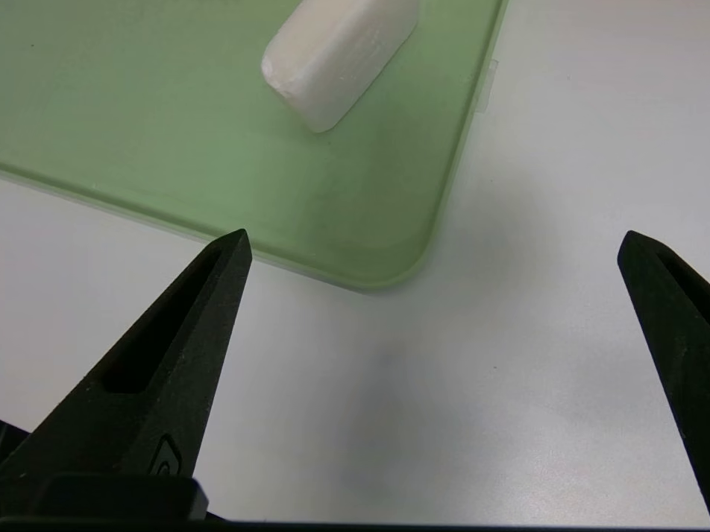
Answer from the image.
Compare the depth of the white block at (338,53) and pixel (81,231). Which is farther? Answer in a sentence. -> Between pixel (81,231) and the white block at (338,53), the one that lies farther from the camera is pixel (81,231).
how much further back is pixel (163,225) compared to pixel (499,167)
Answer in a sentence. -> Taking pixel (499,167) as the reference, pixel (163,225) is farther away by 4.2 cm.
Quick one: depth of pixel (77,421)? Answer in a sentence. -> In this image, the depth of pixel (77,421) is roughly 7.4 cm.
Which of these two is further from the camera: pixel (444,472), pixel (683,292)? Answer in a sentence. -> Of pixel (444,472) and pixel (683,292), the more remote from the camera is pixel (444,472).
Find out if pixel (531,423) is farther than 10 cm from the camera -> Yes.
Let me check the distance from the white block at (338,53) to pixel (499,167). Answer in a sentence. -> A string stretched from the white block at (338,53) to pixel (499,167) would measure 10.0 cm.
